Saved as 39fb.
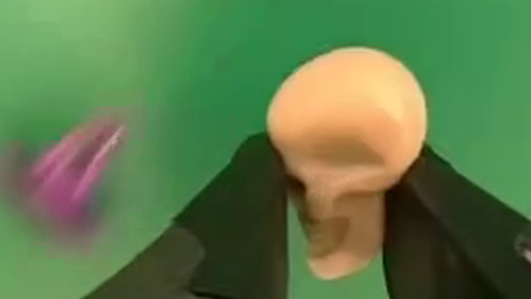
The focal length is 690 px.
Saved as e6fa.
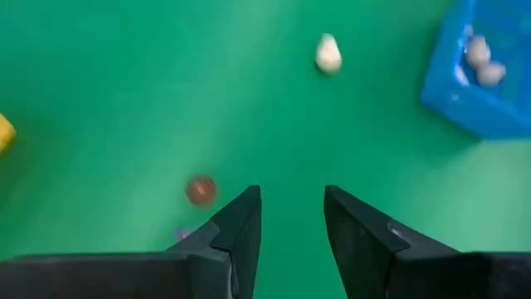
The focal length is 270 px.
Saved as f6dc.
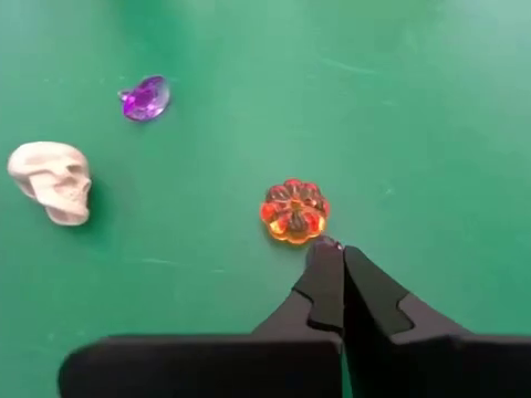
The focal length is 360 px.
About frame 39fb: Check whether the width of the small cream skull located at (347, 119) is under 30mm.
Yes

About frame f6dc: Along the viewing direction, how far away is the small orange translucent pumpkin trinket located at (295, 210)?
Around 133mm

